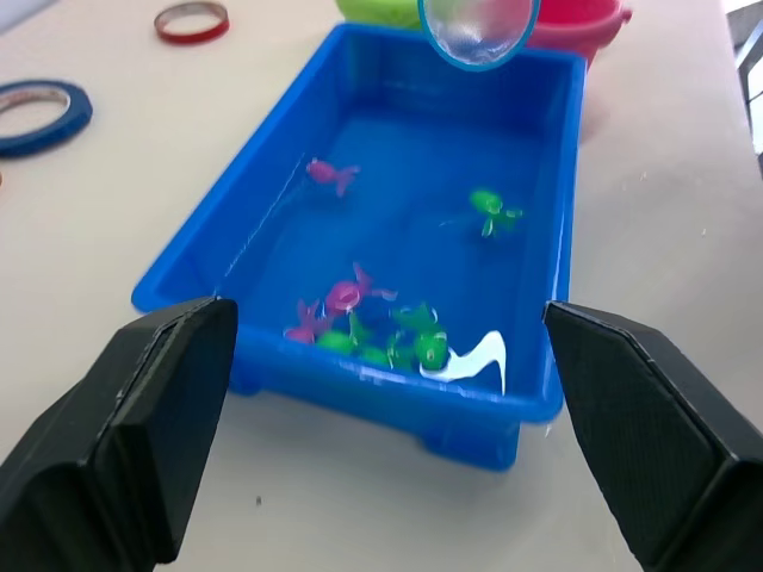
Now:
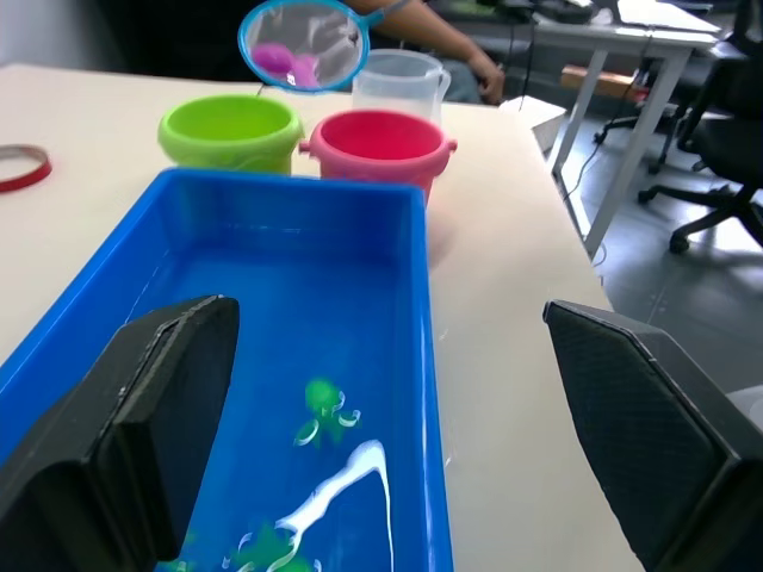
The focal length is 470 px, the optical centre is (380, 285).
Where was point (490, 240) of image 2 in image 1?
[646, 127]
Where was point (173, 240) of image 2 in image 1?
[340, 95]
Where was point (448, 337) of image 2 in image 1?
[586, 213]
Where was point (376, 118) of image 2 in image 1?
out of view
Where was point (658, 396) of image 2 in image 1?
on the gripper
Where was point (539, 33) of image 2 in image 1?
out of view
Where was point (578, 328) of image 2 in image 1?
on the gripper
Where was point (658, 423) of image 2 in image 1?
on the gripper
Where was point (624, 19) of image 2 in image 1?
out of view
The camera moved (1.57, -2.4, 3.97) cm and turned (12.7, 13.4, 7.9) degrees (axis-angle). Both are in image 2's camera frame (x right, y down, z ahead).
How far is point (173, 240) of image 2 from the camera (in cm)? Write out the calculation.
In image 1: (340, 95)
Lens distortion: small
Without the rotation = (340, 95) rotated by (-12.7, -13.4, -7.9) degrees = (212, 216)
Parallax in x = 212 - 173 = 39 px
Pixels from centre = 212 - 380 = -168 px
Depth = (focal length * move right - pixels from centre * move ahead) / parallax = (470 * 1.57 - (-168) * 3.97) / 39 = (737.9 - (-666.96)) / 39 = 1404.86 / 39 = 36.0 cm
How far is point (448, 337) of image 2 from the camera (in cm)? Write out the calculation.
In image 1: (586, 213)
Lens distortion: small
Without the rotation = (586, 213) rotated by (-12.7, -13.4, -7.9) degrees = (459, 301)
Parallax in y = 301 - 337 = -36 px
Pixels from centre = 301 - 285 = 16 px
Depth = (focal length * move down - pixels from centre * move ahead) / parallax = (470 * (-2.4) - 16 * 3.97) / (-36) = (-1128 - 63.52) / (-36) = -1191.52 / (-36) = 33.1 cm
